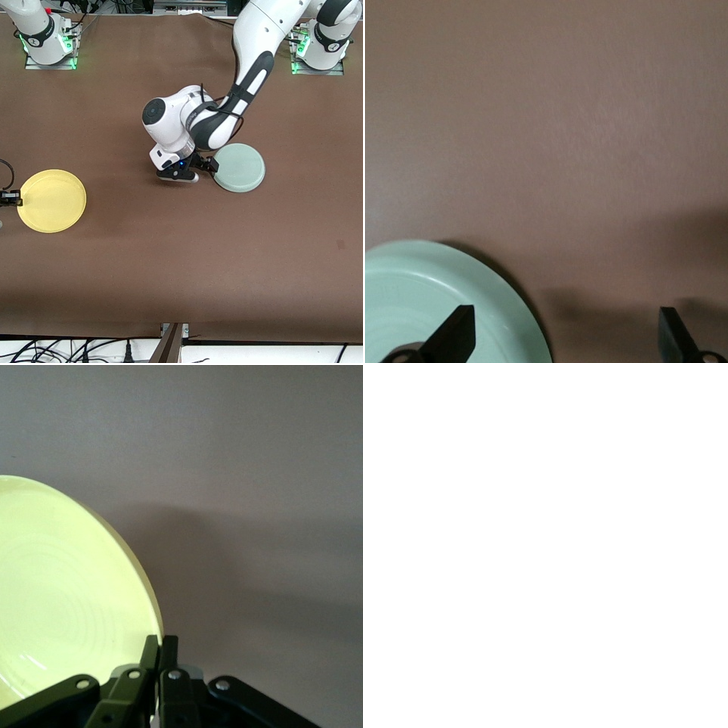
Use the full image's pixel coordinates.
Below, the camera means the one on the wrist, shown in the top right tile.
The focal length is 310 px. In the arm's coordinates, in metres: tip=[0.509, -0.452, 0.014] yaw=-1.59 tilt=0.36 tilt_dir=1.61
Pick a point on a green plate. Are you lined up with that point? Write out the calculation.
Green plate: pixel (400, 296)
Going straight down, the gripper lands at: (581, 298)
Offset right in the picture ≈ -0.119 m
Offset up in the picture ≈ -0.006 m
Picture right, in the arm's axes = (cos(yaw), sin(yaw)) = (cos(-1.59), sin(-1.59)) = (-0.019, -1.000)
Picture up, in the arm's axes = (-sin(yaw), cos(yaw)) = (1.000, -0.019)
Move = offset right × picture right + offset up × picture up = -0.119 × (-0.019, -1.000) + (-0.006) × (1.000, -0.019) = (-0.004, 0.119) m
New position = tip + move = (0.509, -0.452) + (-0.004, 0.119) = (0.505, -0.333) m
Distance to move = √((-0.004)² + 0.119²) = 0.119 m
Lined up (within 0.02 m)? 0.119 ≥ 0.02, so no
